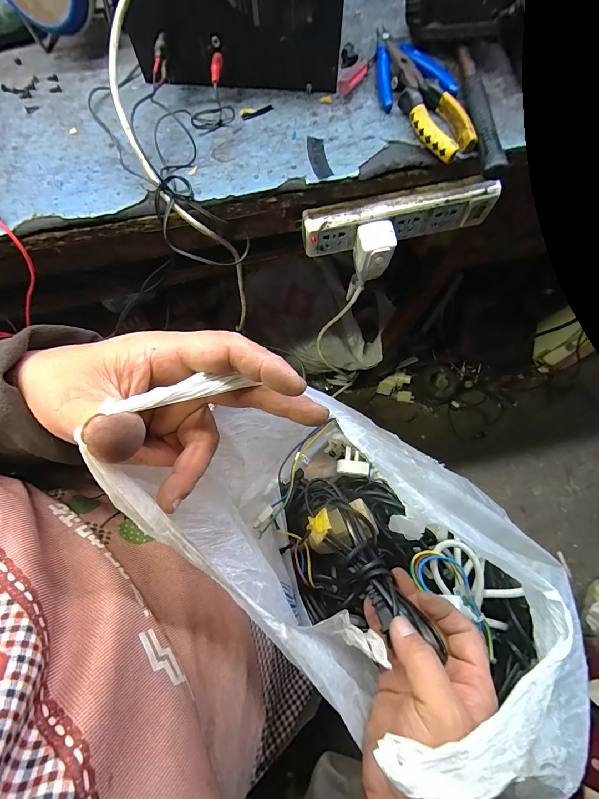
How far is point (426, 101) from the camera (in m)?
0.34
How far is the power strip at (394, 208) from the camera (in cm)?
38.4
